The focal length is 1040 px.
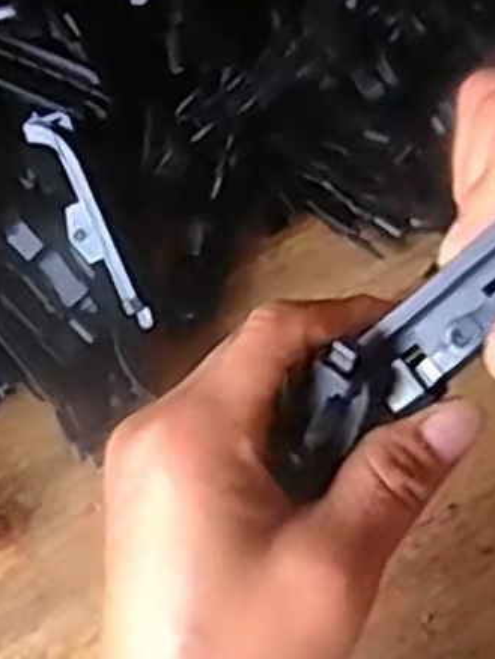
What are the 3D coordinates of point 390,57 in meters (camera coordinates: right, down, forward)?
(0.047, -0.090, 0.345)

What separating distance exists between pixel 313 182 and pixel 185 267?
5.5cm

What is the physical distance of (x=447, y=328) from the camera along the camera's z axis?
9.45 inches

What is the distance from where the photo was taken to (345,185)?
360mm

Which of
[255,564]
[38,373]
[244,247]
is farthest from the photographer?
[244,247]

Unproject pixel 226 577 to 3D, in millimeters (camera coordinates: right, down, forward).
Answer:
(-5, 51, 223)

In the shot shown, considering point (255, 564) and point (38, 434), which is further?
point (38, 434)

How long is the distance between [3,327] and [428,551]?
0.15m

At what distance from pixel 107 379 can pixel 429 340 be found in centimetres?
11.9

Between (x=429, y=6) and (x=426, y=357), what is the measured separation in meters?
0.15

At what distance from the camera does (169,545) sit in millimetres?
226

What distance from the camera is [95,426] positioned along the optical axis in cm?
32.5

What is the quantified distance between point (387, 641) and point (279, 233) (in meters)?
0.14

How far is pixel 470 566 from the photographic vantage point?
0.32m

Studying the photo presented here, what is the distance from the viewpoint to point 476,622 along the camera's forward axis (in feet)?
1.04

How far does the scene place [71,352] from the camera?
0.32m

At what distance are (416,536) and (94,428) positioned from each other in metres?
0.10

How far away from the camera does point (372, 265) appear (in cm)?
36.1

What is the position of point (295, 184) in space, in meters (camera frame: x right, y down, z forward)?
(0.017, -0.051, 0.362)

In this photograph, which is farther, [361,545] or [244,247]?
[244,247]

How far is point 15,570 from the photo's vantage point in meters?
0.32

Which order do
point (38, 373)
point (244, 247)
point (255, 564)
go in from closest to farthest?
1. point (255, 564)
2. point (38, 373)
3. point (244, 247)
